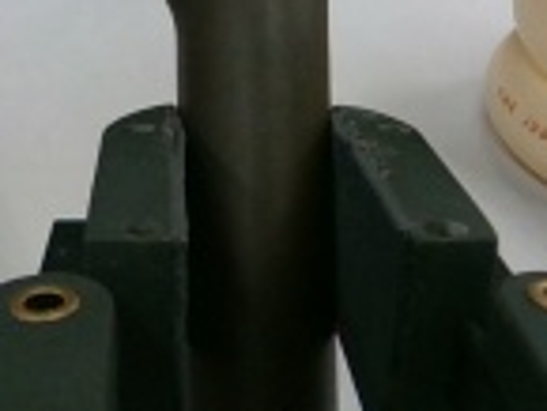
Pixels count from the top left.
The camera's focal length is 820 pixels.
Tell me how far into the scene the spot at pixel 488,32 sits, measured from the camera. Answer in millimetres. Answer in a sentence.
In this image, the depth of the spot at pixel 488,32 is roughly 359 mm.

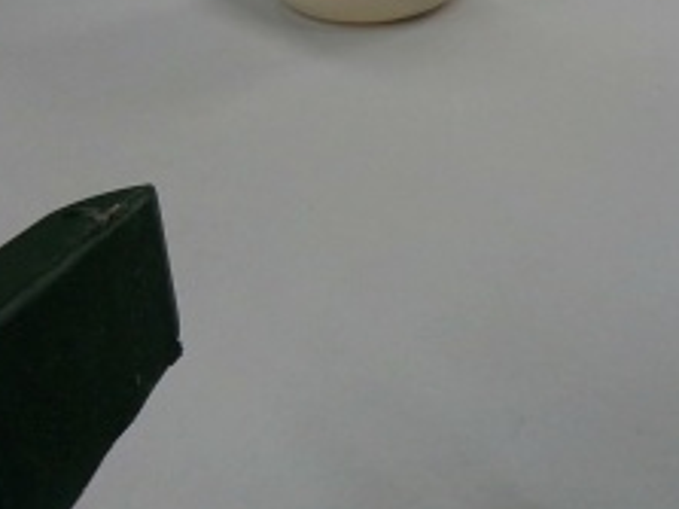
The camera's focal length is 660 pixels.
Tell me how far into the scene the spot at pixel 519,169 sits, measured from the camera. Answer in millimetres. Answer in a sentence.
In this image, the depth of the spot at pixel 519,169 is roughly 226 mm.

